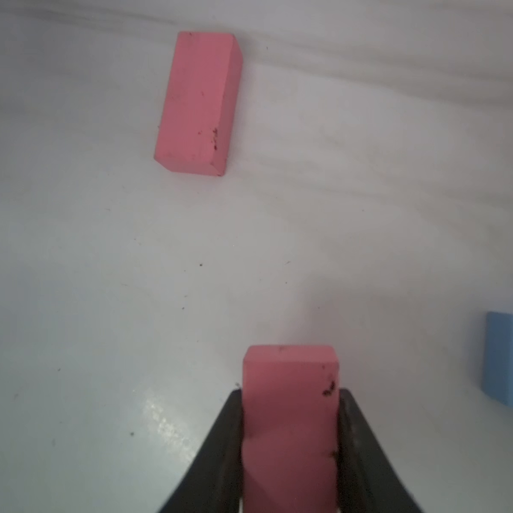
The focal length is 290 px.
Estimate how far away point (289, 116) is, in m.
0.140
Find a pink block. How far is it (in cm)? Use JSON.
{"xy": [207, 61], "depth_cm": 13.2}
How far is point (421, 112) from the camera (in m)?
0.135
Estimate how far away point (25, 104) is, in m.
0.159
